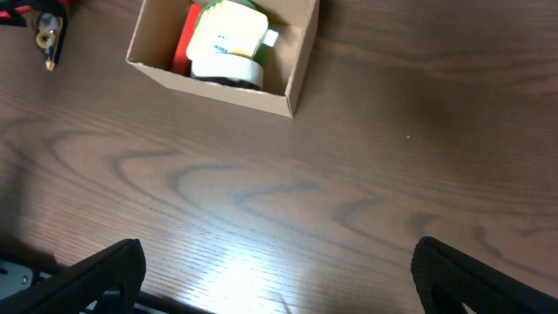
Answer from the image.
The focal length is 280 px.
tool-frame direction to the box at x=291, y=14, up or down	up
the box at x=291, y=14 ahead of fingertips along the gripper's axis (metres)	0.352
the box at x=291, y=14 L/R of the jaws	right
